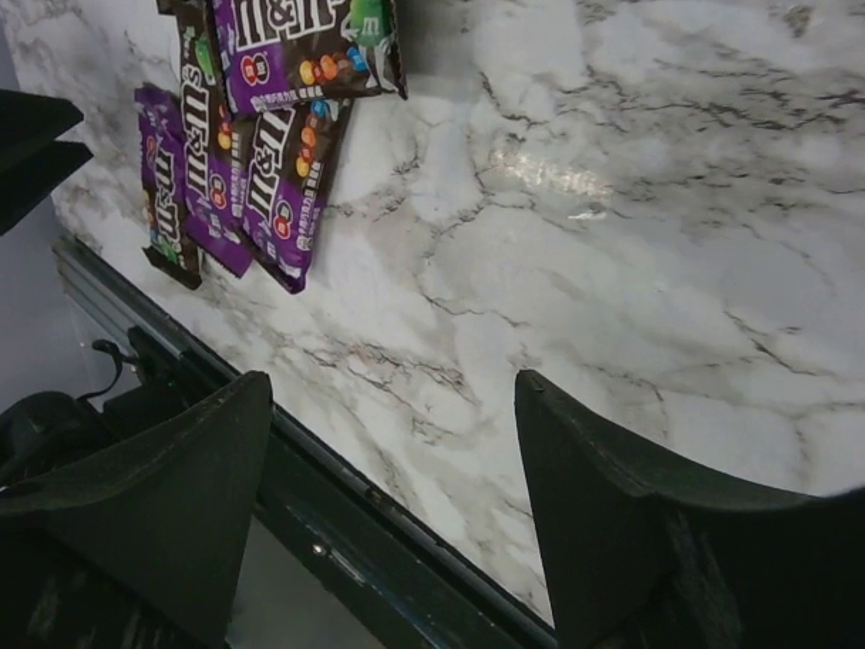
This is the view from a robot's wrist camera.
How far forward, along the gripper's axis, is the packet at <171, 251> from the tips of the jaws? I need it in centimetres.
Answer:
around 20.4cm
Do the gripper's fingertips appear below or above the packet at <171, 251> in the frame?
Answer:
below
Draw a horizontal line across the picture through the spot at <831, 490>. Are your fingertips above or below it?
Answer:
above
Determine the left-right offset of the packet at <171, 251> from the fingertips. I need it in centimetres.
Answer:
left 16.2cm
